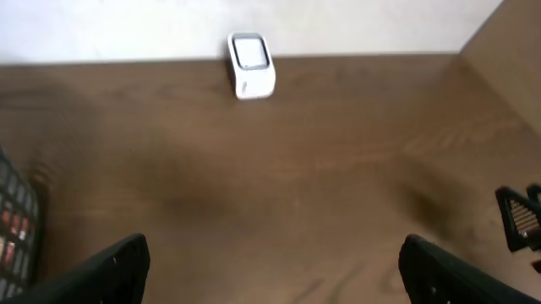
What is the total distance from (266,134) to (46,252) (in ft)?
1.291

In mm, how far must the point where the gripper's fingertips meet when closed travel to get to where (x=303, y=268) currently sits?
371

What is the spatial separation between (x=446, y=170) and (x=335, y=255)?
0.365 metres

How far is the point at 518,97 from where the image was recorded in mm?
831

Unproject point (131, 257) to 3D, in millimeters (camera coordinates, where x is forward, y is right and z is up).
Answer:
(87, -45, -34)

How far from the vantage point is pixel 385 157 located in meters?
0.602

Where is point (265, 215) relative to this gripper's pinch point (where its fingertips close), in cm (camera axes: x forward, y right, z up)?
(37.0, -1.1, -7.3)

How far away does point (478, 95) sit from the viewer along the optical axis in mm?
838

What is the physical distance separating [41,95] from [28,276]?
1.097 ft

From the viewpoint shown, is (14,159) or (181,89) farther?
(181,89)

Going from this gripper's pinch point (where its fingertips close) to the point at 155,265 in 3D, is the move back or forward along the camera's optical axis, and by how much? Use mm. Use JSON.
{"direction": "forward", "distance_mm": 291}

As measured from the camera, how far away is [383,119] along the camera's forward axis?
0.671m

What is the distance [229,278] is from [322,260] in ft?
0.497

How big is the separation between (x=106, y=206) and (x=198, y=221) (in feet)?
0.455

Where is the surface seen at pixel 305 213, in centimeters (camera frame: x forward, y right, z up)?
(48.6, 5.9, -10.7)

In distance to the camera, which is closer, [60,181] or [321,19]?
[60,181]

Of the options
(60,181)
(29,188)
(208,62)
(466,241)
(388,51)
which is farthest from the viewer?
(388,51)

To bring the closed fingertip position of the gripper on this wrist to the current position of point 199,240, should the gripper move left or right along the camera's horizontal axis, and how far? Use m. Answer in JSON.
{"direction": "left", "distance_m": 0.111}

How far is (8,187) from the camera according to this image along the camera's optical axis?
0.288m

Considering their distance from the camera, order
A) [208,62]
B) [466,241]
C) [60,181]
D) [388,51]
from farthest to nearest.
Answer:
[388,51] → [208,62] → [466,241] → [60,181]

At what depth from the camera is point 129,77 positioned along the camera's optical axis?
0.565 m

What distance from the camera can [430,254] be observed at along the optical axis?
7.6 cm

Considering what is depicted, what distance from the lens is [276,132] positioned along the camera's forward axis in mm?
573

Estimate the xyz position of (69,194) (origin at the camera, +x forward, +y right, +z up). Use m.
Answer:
(0.413, -0.308, -0.064)

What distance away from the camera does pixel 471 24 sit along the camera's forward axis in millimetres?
849

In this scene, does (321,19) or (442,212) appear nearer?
(442,212)

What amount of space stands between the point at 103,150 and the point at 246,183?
25.0cm
